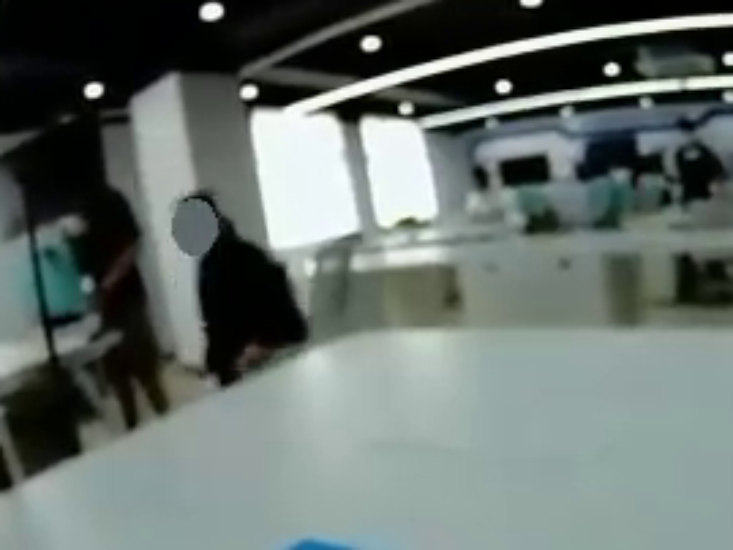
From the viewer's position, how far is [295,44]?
4.061m

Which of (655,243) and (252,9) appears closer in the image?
(655,243)

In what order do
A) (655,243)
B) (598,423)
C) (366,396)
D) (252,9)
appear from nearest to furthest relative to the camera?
(598,423)
(366,396)
(655,243)
(252,9)

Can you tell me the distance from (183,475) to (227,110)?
392.1 centimetres

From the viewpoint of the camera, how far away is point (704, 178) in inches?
178.88

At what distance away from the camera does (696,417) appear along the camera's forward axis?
0.603 m

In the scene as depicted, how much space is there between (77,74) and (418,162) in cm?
301.2

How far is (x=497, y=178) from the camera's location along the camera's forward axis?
17.791ft

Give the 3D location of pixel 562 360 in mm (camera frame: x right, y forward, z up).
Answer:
(330, 922, -137)

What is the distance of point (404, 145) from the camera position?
5.183m

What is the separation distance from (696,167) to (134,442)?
16.977ft

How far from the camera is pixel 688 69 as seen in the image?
14.801 ft

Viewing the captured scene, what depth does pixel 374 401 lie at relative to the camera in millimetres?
866

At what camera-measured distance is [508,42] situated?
4.605 meters

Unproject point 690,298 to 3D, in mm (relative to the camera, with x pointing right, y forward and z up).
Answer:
(2485, 3946, -92)

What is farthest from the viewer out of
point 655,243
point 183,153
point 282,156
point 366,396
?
point 282,156

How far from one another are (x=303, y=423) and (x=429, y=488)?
30.1 centimetres

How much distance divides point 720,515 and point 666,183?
199.31 inches

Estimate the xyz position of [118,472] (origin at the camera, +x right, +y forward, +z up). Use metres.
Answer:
(-0.348, 0.717, -0.266)

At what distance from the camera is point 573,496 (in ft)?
1.601

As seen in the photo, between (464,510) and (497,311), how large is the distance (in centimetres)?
247.2

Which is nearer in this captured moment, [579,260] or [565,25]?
[579,260]

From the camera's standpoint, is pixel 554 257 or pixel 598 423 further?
pixel 554 257
